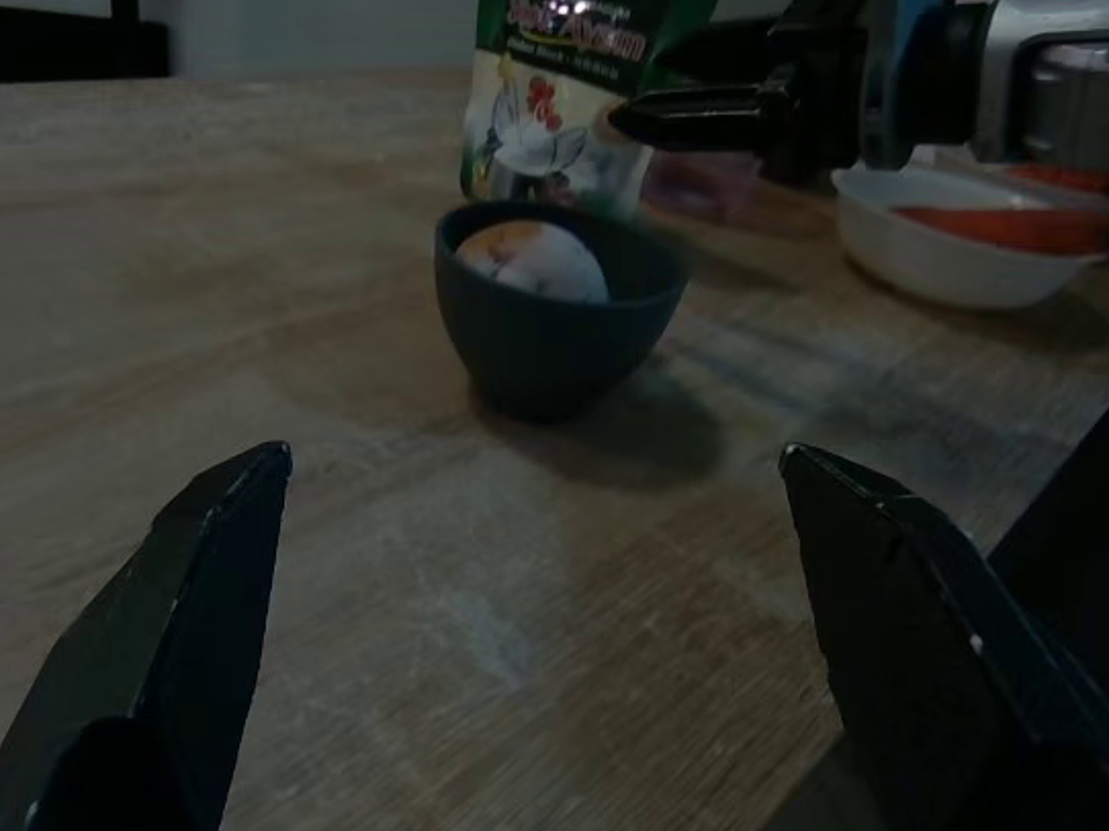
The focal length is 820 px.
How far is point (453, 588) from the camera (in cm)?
24.3
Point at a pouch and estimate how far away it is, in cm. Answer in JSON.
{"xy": [586, 56], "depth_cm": 45.8}
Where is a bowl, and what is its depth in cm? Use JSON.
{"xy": [555, 301], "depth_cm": 27.4}
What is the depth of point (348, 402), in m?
0.32
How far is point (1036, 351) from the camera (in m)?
0.46
